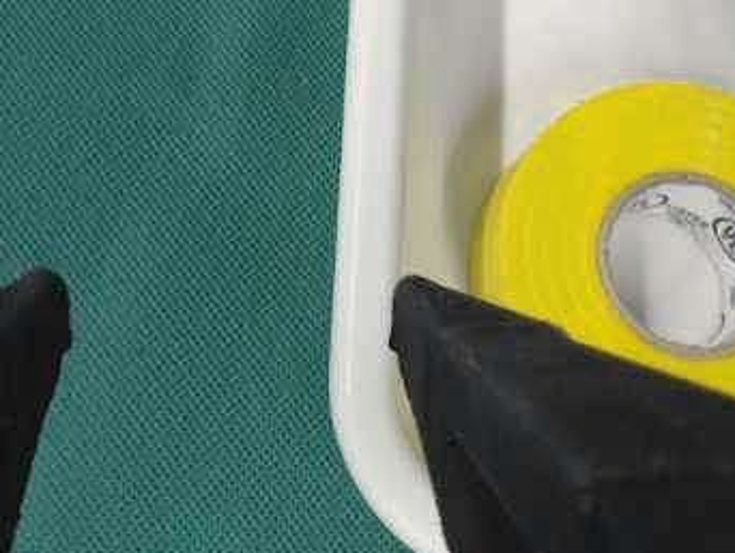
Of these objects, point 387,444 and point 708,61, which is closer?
point 387,444

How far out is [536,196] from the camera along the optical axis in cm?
26.3

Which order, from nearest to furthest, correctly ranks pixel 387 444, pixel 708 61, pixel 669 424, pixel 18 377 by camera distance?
pixel 669 424 → pixel 18 377 → pixel 387 444 → pixel 708 61

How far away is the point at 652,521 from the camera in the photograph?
8.7 centimetres

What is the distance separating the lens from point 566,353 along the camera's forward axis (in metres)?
0.121

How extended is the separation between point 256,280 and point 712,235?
91mm

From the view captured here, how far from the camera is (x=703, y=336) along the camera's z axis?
0.920 ft

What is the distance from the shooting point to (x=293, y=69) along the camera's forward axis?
281 mm

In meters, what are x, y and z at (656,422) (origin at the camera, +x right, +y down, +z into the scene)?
(0.021, 0.011, 0.103)

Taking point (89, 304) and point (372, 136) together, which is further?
point (89, 304)

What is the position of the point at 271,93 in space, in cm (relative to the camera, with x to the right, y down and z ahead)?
(-1.9, -3.7, 27.9)

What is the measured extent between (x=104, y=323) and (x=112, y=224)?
20 mm

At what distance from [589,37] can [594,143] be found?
0.125ft

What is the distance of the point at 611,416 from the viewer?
10.5cm

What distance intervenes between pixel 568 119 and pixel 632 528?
0.186m

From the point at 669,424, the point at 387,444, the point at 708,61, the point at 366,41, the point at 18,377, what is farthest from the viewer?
the point at 708,61

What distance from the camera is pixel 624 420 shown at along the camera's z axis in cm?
10.4

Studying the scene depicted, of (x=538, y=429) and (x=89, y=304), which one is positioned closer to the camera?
(x=538, y=429)

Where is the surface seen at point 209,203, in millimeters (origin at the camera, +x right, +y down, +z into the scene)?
(-31, -14, 269)

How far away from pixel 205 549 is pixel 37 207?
0.071m

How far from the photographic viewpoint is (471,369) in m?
0.125

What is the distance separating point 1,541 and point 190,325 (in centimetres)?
13.5

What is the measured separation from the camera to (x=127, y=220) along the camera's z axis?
264mm
